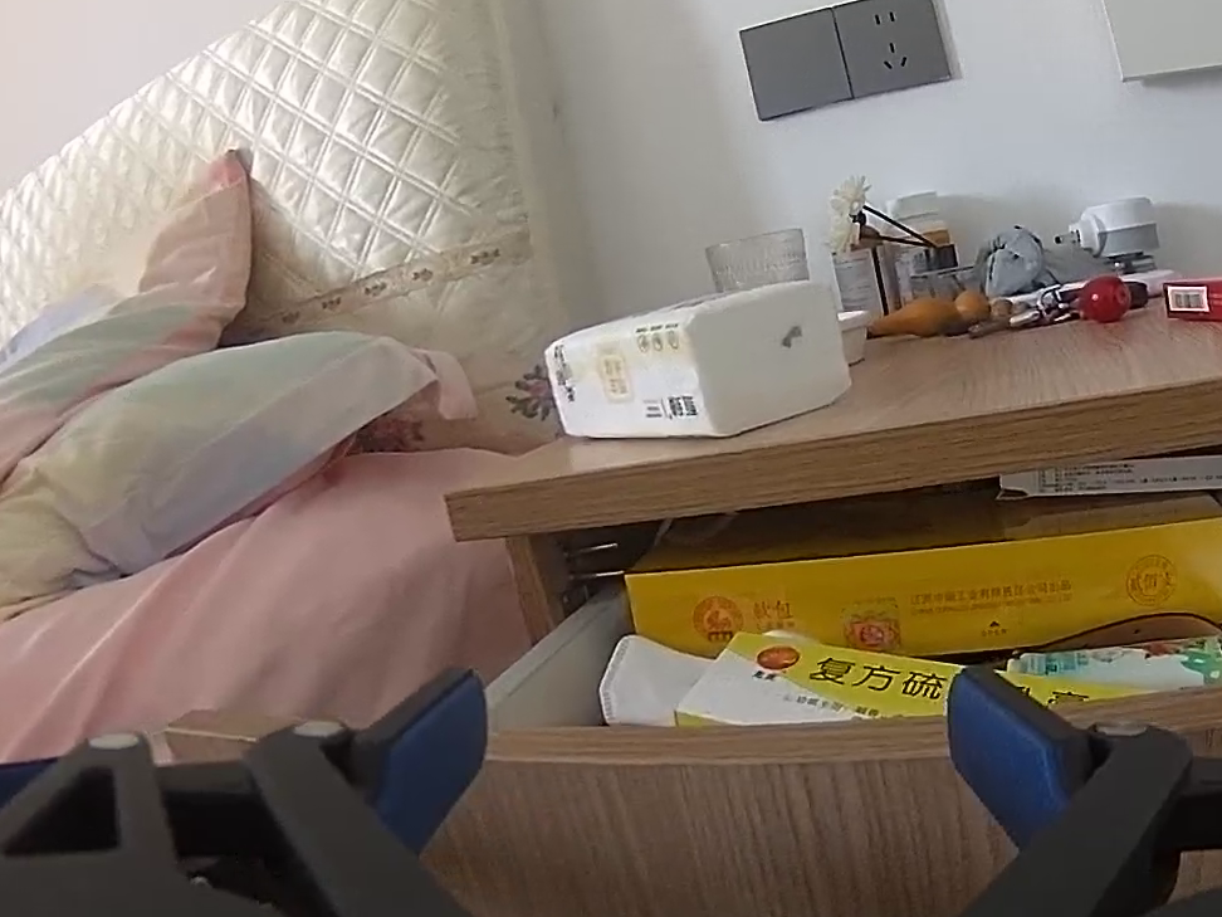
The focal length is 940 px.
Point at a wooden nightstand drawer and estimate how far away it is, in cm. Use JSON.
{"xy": [826, 811], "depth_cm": 18.1}
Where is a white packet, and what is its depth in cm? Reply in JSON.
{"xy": [651, 682], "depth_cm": 36.7}
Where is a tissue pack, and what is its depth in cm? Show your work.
Pixel: (702, 359)
Edge pixels: (683, 305), (715, 438)
Span in the image = √((715 − 683)² + (438 − 305)²) = 137 px
True span ≈ 5.8 cm
Depth = focal length × true span ÷ span in the image = 940 × 5.8 ÷ 137 = 39.8 cm
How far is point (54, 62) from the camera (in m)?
1.053
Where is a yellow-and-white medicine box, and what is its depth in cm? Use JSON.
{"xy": [826, 682], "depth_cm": 31.9}
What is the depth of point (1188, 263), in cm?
69.0
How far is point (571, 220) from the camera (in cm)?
82.8
